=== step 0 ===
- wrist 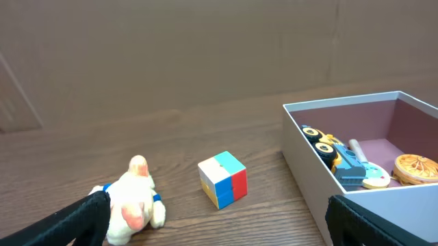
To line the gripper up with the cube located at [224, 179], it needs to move 0.6 centimeters to the right.
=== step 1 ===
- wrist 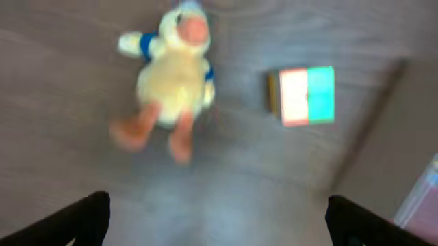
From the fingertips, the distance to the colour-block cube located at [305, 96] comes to 15.9 centimeters.
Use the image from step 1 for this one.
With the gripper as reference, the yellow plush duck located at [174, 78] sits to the left.
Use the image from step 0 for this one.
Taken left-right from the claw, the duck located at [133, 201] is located 9.2 centimeters to the left.
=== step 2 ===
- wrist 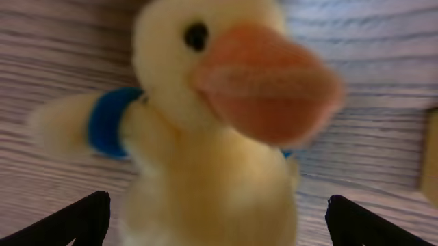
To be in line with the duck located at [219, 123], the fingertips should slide 0.1 centimeters to the right.
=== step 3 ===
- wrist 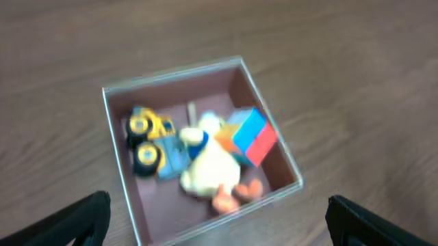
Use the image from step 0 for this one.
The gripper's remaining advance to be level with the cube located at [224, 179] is 14.9 centimeters.
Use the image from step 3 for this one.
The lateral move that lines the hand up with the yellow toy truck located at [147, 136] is 9.1 centimeters to the left.
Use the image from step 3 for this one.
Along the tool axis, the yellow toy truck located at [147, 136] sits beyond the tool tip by 17.8 centimeters.
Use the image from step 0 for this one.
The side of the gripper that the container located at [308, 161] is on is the right.
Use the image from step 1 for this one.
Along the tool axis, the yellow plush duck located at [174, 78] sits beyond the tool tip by 12.9 centimeters.
